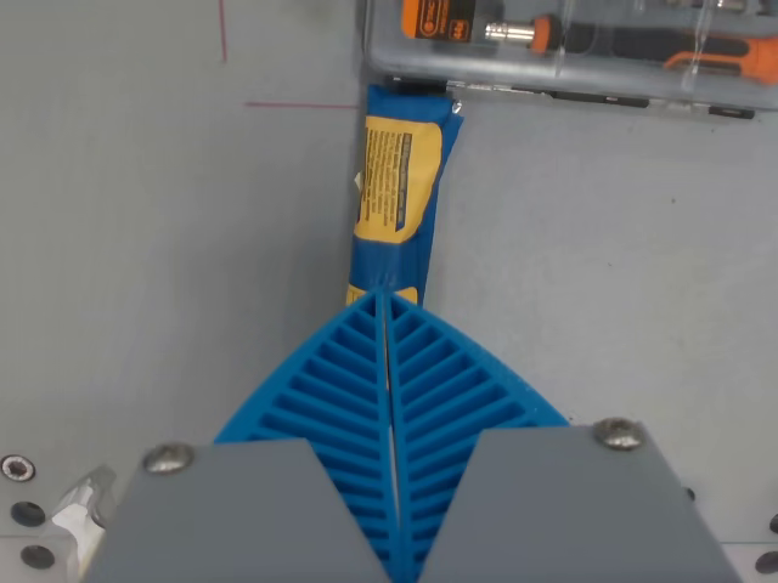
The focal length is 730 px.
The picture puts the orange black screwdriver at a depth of 28 cm.
